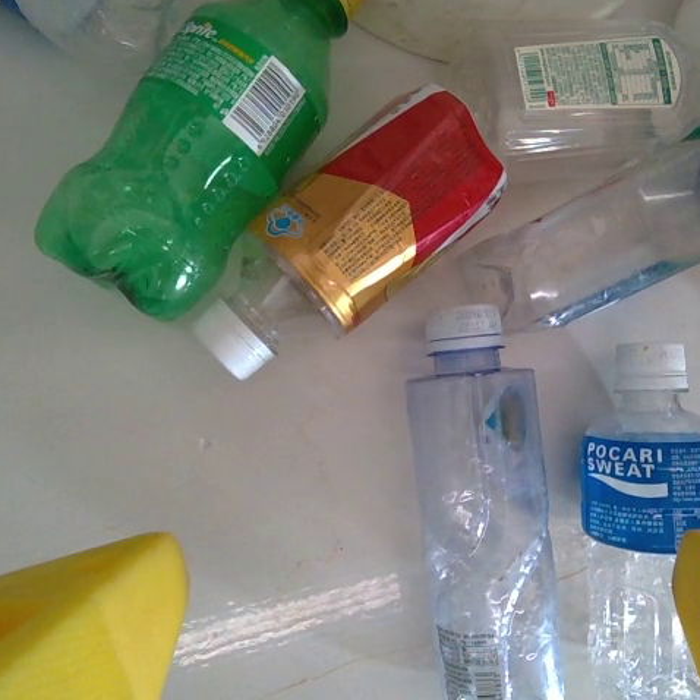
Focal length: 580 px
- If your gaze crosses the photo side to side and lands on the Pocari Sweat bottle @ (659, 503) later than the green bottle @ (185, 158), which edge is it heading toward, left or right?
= right
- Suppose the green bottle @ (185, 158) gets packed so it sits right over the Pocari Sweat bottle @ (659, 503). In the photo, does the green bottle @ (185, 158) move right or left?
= right
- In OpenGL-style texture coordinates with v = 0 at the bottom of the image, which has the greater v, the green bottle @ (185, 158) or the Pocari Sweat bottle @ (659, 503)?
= the green bottle
